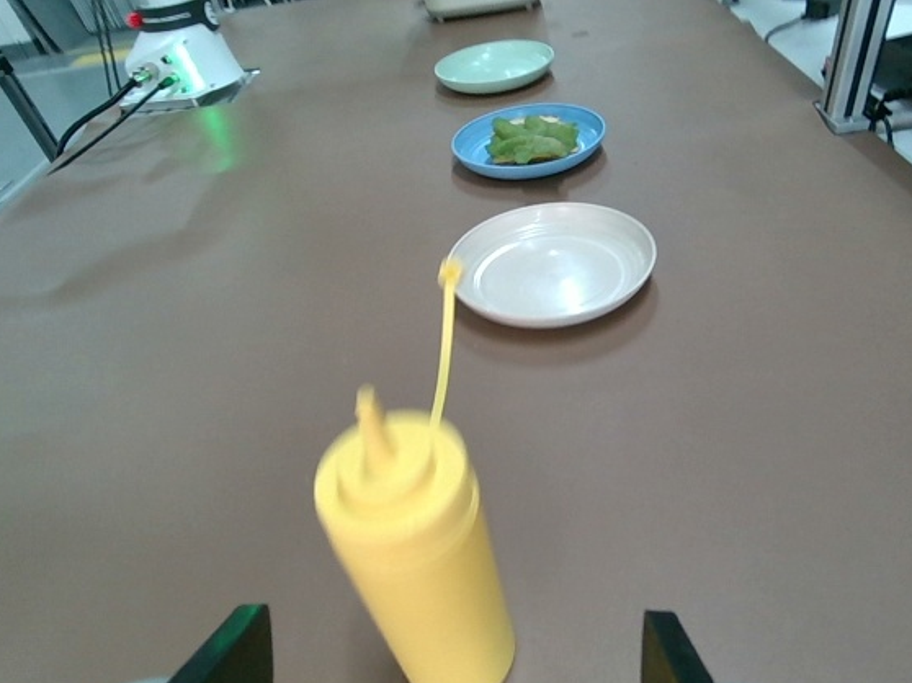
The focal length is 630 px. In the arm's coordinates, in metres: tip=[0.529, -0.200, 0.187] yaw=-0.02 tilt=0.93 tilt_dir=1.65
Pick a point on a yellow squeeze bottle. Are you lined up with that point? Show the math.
Yellow squeeze bottle: at (415, 559)
Spot straight below the gripper: below the image
Gap right in the image ≈ -0.025 m
Gap up in the image ≈ 0.046 m
Image right, in the arm's axes = (cos(yaw), sin(yaw)) = (cos(-0.02), sin(-0.02)) = (1.000, -0.020)
Image up, in the arm's axes = (-sin(yaw), cos(yaw)) = (0.020, 1.000)
Move = gap right * image right + gap up * image up = -0.025 * (1.000, -0.020) + 0.046 * (0.020, 1.000) = (-0.024, 0.046) m
New position = tip + move = (0.529, -0.200) + (-0.024, 0.046) = (0.505, -0.154) m
Distance to move = sqrt((-0.024)^2 + 0.046^2) = 0.052 m
Lined up (within 0.02 m)? 0.052 >= 0.02, so no
